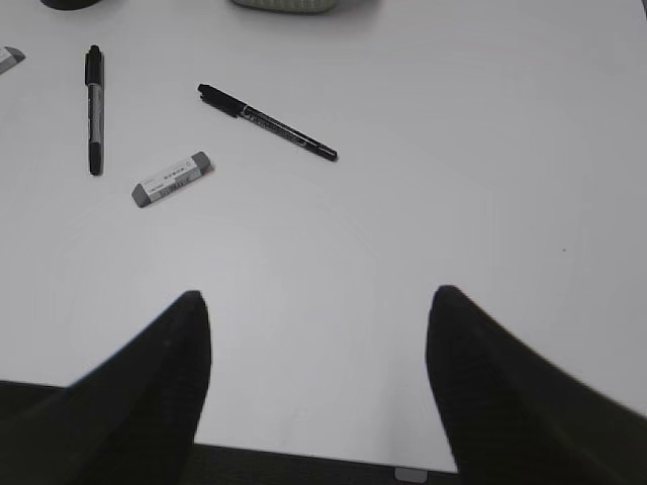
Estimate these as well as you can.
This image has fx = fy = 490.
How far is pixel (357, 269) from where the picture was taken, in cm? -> 36.3 cm
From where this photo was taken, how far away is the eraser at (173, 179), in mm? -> 387 mm
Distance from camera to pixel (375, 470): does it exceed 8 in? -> Yes
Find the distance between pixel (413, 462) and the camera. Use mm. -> 304 mm
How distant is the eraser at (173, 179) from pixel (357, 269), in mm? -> 159 mm
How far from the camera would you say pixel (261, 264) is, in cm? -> 36.4 cm
